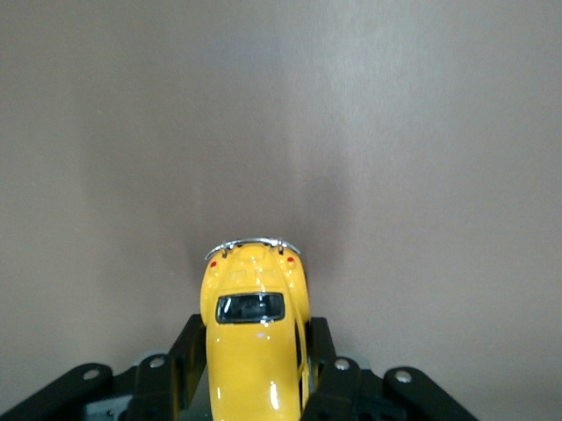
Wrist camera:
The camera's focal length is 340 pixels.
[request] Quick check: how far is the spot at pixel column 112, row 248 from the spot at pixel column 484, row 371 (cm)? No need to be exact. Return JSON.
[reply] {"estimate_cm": 21}
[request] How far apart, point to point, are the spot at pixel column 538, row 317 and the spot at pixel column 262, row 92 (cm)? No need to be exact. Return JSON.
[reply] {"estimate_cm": 18}
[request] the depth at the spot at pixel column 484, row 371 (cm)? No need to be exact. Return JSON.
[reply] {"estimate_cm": 17}
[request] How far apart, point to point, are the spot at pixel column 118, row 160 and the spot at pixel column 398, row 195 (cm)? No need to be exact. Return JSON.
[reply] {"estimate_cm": 15}
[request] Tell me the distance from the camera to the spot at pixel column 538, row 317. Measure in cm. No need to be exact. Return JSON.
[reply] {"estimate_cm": 17}
